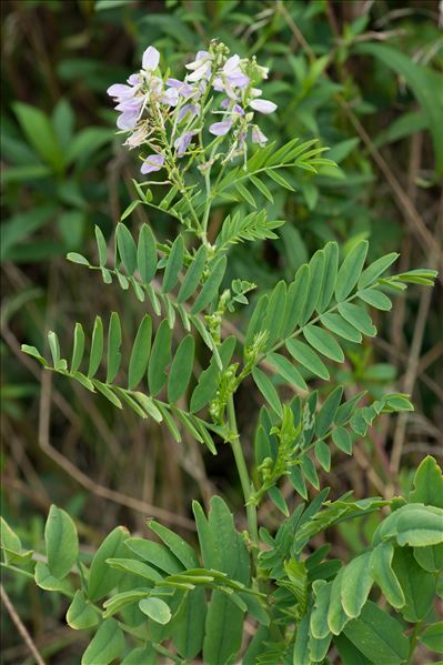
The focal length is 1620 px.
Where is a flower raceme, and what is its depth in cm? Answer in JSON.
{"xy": [192, 109], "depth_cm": 64.1}
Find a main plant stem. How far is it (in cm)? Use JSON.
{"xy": [242, 471], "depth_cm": 65.0}
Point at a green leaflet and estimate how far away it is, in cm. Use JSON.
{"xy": [413, 585], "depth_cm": 63.5}
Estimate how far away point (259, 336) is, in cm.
63.7
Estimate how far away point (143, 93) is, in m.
0.630
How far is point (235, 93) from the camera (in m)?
0.642
